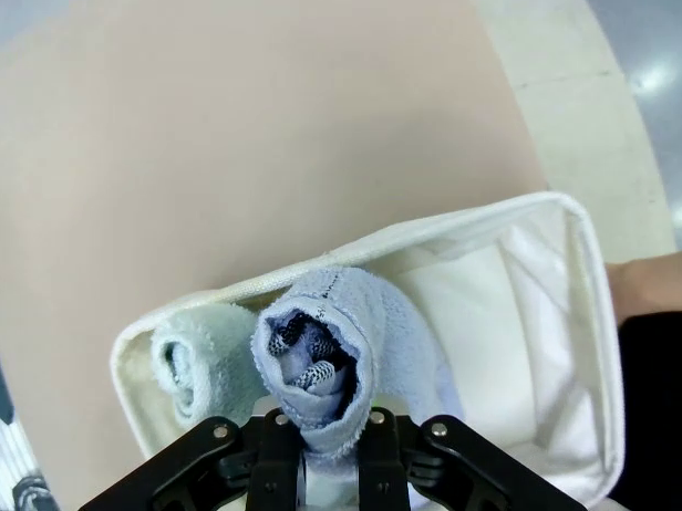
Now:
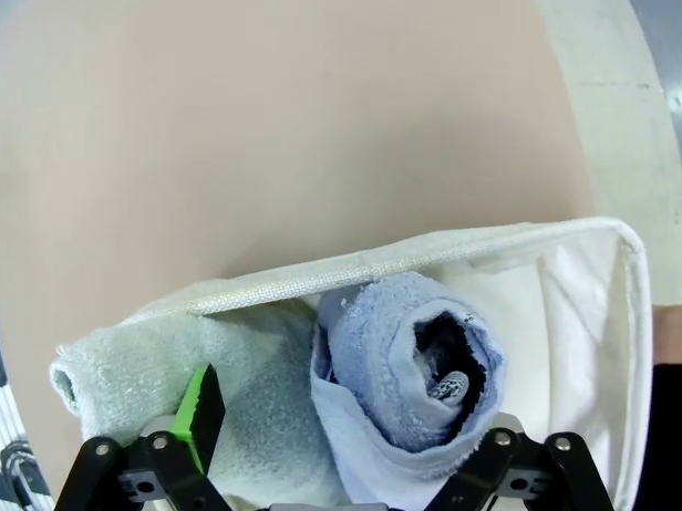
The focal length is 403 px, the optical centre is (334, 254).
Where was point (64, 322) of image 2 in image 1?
[67, 349]
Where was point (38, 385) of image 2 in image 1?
[45, 413]
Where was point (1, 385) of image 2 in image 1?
[7, 422]
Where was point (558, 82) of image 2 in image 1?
[503, 79]
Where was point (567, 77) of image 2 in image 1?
[528, 75]
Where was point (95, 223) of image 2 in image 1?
[89, 253]
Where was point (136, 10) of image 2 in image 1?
[110, 52]
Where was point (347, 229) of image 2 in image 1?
[320, 235]
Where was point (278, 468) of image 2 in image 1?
hidden
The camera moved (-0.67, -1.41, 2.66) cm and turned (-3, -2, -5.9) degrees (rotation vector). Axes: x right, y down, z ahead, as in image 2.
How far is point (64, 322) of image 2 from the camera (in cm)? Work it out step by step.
Same point in image 1: (67, 349)
Lens distortion: too large to triangulate
Depth by eye ≈ 31.5 cm
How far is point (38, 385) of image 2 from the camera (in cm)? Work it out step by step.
Same point in image 1: (45, 413)
Lens distortion: too large to triangulate
Depth by eye ≈ 32.2 cm
